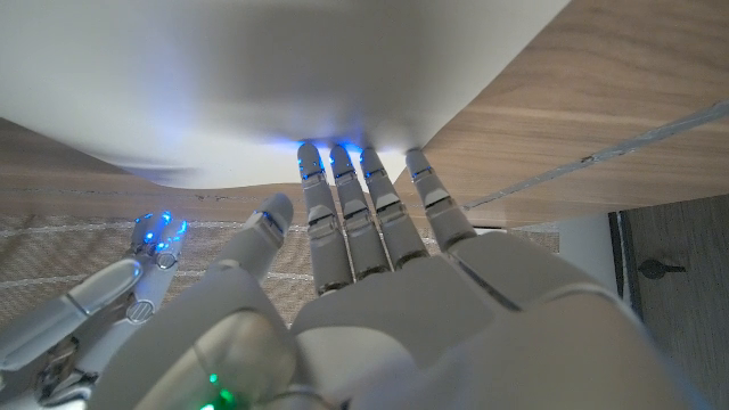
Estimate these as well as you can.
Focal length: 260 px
[INFO] pixel (566, 38) z distance from camera: 87mm
[INFO] the pale sheet at (342, 68) camera range: 99mm
[INFO] point-to-point distance pixel (187, 97)–pixel (120, 330): 153mm
